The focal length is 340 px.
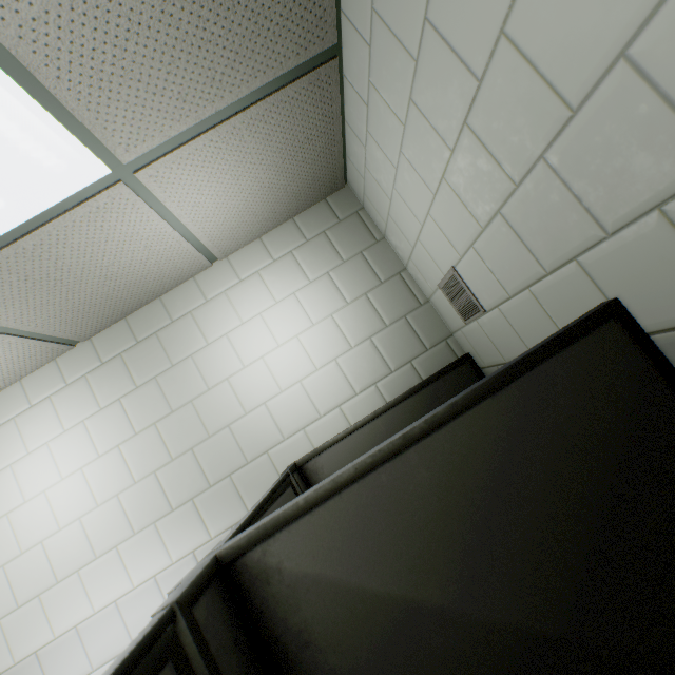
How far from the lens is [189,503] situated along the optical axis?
6.40 ft

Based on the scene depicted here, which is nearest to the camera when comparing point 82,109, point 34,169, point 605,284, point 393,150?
point 605,284

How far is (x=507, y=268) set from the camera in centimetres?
119

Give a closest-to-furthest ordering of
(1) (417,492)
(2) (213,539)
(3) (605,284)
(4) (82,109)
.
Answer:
(1) (417,492) < (3) (605,284) < (4) (82,109) < (2) (213,539)

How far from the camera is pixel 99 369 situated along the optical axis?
2.11 meters

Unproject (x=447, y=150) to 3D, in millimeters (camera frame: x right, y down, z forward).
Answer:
(367, -623, 1124)

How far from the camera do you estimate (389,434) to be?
186 cm

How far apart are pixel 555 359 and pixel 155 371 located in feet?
6.86

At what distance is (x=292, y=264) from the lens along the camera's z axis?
216cm

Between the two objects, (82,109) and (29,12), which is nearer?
(29,12)

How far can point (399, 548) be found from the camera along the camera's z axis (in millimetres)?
771

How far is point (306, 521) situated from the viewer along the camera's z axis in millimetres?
791

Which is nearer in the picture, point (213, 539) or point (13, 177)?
point (13, 177)

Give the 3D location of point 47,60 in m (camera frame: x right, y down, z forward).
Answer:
(-0.78, -0.74, 0.90)

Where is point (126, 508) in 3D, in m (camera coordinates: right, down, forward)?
(-1.23, 1.00, 1.96)

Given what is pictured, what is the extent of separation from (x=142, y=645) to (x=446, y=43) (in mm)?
1423

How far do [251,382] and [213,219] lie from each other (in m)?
0.94

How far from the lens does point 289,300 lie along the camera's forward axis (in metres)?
2.12

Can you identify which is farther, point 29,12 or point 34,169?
point 34,169

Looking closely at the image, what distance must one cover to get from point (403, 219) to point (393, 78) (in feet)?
2.18

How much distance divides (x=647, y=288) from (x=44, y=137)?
172cm

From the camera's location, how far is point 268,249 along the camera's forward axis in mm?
2184

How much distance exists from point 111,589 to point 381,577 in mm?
1977
